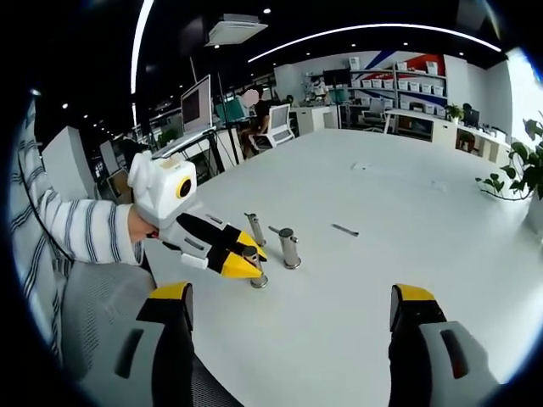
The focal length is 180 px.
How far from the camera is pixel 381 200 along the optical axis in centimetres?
35.6

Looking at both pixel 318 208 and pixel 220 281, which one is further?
pixel 318 208

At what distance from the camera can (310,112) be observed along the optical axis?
10.323ft

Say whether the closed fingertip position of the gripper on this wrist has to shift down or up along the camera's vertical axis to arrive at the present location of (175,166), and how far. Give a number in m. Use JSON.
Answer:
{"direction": "up", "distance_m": 0.106}

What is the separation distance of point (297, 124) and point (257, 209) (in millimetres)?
3574

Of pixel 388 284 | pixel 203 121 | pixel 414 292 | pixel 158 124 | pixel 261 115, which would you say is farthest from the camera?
pixel 158 124

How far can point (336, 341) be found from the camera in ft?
0.506

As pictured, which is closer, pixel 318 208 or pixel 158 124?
pixel 318 208

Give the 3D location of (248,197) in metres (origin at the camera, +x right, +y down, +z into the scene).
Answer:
(-0.091, -0.027, 0.468)

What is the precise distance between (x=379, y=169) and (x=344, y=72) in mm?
3859

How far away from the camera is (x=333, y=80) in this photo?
3.148m

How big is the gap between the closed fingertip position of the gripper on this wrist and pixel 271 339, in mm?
104

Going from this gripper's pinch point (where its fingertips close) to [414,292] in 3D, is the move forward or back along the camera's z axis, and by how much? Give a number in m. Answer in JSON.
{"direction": "back", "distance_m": 0.051}

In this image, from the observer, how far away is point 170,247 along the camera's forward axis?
179 mm

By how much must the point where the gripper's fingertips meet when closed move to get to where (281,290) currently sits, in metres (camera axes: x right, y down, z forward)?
(-0.006, 0.052, 0.103)

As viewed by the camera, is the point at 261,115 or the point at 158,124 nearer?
the point at 261,115

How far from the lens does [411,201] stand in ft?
1.083

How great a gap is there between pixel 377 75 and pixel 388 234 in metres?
5.597

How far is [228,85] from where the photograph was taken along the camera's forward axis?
63.21 inches

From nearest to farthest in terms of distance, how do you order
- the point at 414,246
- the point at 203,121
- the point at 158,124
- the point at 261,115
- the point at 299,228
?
the point at 414,246 → the point at 299,228 → the point at 203,121 → the point at 261,115 → the point at 158,124

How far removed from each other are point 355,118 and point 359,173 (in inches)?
198.89

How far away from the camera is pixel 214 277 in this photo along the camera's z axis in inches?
10.30

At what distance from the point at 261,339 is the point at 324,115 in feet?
13.458

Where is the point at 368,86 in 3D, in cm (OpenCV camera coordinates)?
(249.1, -352.2, 389.5)

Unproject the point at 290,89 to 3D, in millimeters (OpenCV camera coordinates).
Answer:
(264, -3931, 5061)

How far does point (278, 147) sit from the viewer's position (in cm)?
85.8

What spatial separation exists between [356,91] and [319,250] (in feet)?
18.773
